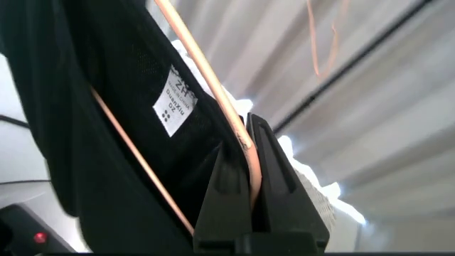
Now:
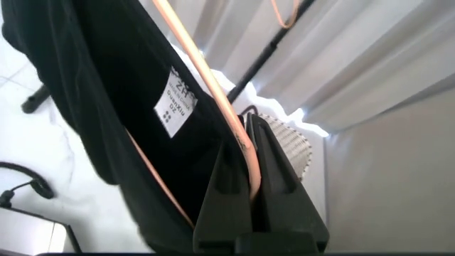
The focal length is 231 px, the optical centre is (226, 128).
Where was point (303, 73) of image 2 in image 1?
[347, 145]
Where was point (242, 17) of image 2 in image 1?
[296, 78]
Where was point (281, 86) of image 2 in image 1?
[321, 153]
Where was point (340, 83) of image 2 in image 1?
[387, 167]
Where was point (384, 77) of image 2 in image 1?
[441, 174]
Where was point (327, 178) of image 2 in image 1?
out of view
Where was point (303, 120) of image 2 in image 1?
[339, 197]
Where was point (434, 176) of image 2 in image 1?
out of view
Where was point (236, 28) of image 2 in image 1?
[288, 87]
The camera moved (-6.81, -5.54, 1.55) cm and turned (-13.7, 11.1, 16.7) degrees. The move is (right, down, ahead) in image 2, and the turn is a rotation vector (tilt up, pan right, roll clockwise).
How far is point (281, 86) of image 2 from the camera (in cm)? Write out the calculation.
In image 1: (321, 153)
Lens distortion: small
With the camera's turn undone = (321, 153) rotated by (13.7, -11.1, -16.7) degrees = (269, 77)
Shift in x = 269 - 281 = -12 px
Pixels from centre = 269 - 226 = 43 px
Depth = (focal length * move right - pixels from centre * move ahead) / shift = (231 * (-6.81) - 43 * 1.55) / (-12) = (-1573.11 - 66.65) / (-12) = -1639.76 / (-12) = 136.6 cm
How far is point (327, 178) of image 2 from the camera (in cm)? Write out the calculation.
In image 1: out of view, so can't triangulate
Depth by eye ~ 153.1 cm
